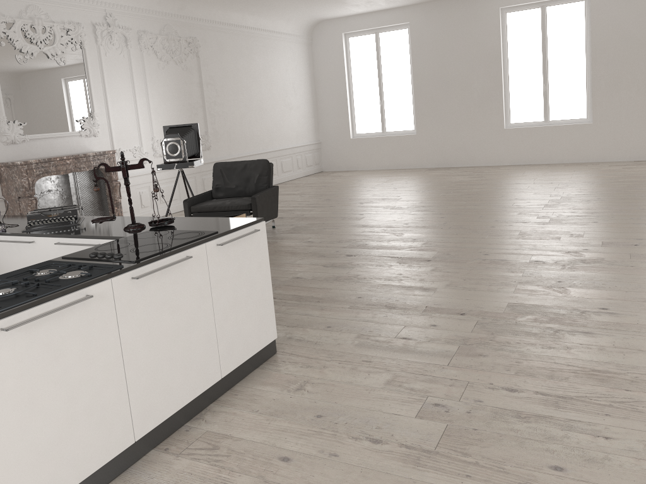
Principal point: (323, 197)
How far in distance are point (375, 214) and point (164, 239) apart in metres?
5.28

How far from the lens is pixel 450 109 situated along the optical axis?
13.0m

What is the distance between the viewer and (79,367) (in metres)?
2.25

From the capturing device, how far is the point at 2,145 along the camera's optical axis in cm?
709

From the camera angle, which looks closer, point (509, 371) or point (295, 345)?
point (509, 371)

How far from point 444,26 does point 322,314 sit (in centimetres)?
1015

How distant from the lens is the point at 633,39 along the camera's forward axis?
36.4 ft

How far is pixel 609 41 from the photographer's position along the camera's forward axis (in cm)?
1128

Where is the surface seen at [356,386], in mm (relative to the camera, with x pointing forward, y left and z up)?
(3058, -182, -1035)

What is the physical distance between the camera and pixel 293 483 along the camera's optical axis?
2293mm

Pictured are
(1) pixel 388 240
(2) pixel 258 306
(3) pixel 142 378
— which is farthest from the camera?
(1) pixel 388 240

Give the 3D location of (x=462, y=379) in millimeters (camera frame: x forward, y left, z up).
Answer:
(3024, -758, -989)

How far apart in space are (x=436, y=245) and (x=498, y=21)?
803cm

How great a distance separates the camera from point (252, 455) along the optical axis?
2507mm

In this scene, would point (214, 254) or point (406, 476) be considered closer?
point (406, 476)

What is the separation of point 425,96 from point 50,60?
8283 millimetres

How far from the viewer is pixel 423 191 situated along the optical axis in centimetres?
975

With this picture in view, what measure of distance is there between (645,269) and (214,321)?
3.60m

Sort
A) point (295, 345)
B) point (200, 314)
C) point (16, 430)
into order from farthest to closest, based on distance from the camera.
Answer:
point (295, 345), point (200, 314), point (16, 430)

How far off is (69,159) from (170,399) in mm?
5603

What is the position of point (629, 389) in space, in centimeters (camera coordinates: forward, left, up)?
(278, -153, -96)

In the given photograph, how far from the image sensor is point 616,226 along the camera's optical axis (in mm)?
6097

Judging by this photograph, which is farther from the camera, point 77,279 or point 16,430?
point 77,279
